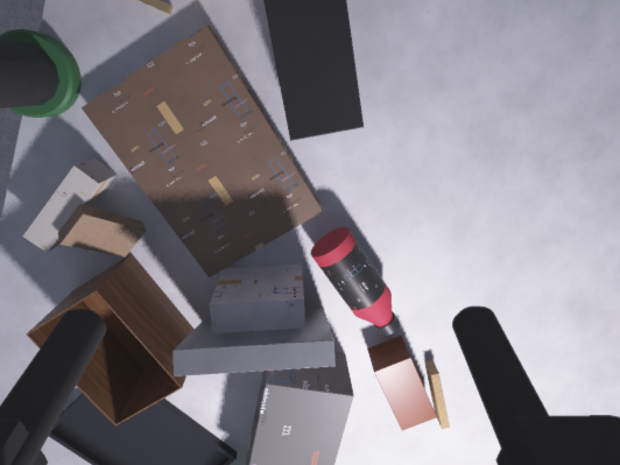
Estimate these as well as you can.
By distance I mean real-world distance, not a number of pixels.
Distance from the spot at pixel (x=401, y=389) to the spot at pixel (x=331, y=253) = 9 in
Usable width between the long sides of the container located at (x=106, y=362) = 4 in
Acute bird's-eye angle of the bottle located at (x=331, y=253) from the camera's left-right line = 56°
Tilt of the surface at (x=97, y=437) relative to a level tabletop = 0°
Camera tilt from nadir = 21°
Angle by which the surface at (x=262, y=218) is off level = 0°
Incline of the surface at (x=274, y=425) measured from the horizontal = 0°
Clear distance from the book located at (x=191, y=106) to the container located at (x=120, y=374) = 3 in
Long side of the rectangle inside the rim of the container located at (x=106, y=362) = 6 in
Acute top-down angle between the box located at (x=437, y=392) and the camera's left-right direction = 76°
